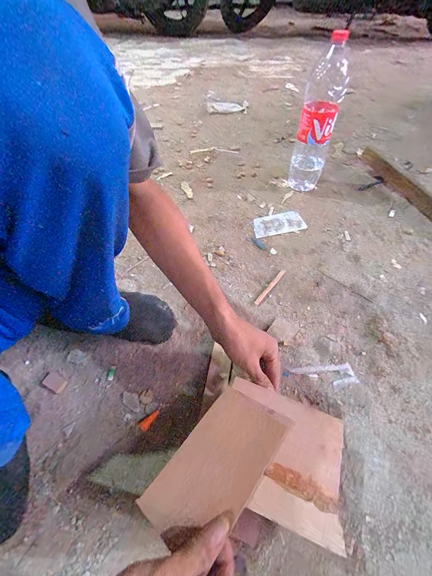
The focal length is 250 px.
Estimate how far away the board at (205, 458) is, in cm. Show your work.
Opposite edges: (260, 403), (159, 530)
Actual size ≈ 18.7 cm
Apparent size = sqrt((260 - 159)^2 + (530 - 403)^2) = 162 px
Distance from the camera = focal length * actual size / apparent size = 250 * 18.7 / 162 = 28.9 cm
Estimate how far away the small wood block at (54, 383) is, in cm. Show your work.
Opposite edges: (45, 376), (63, 389)
Actual size ≈ 3.8 cm
Apparent size = sqrt((63 - 45)^2 + (389 - 376)^2) = 22 px
Distance from the camera = focal length * actual size / apparent size = 250 * 3.8 / 22 = 43.2 cm
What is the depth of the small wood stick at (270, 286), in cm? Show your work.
Opposite edges: (284, 270), (255, 305)
Actual size ≈ 9.7 cm
Apparent size = sqrt((284 - 255)^2 + (305 - 270)^2) = 45 px
Distance from the camera = focal length * actual size / apparent size = 250 * 9.7 / 45 = 53.9 cm
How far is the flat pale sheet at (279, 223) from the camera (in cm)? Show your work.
Opposite edges: (253, 230), (304, 221)
Actual size ≈ 13.5 cm
Apparent size = sqrt((304 - 253)^2 + (230 - 221)^2) = 52 px
Distance from the camera = focal length * actual size / apparent size = 250 * 13.5 / 52 = 64.9 cm
